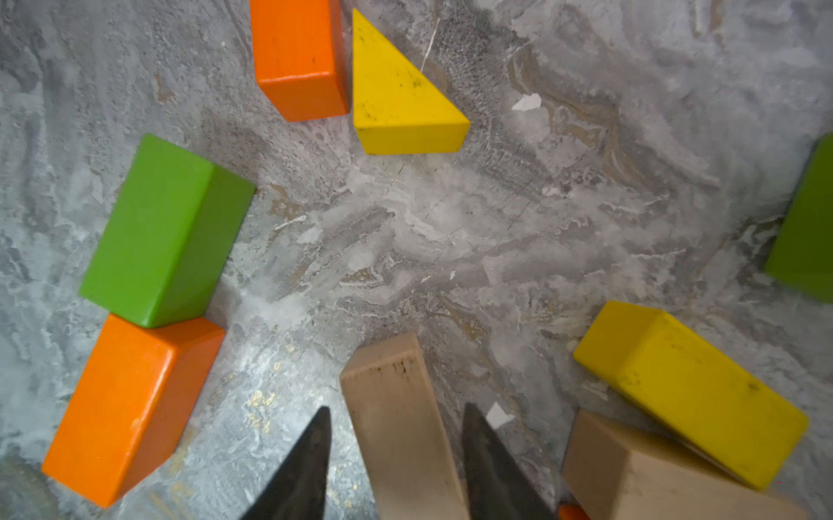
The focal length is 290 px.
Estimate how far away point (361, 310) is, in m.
0.130
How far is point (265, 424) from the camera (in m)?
0.130
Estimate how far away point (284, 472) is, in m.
0.063
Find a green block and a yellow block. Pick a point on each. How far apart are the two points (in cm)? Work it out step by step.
Green block: pixel (154, 269), depth ≈ 10.5 cm
Yellow block: pixel (660, 365), depth ≈ 9.8 cm
Difference across the image ≈ 17.9 cm
Depth difference = 10.5 - 9.8 = 0.7 cm
Straight-line distance = √(difference across the image² + depth difference²) = √(17.9² + 0.7²) = 17.9 cm
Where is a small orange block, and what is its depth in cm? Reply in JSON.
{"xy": [145, 372], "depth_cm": 10.5}
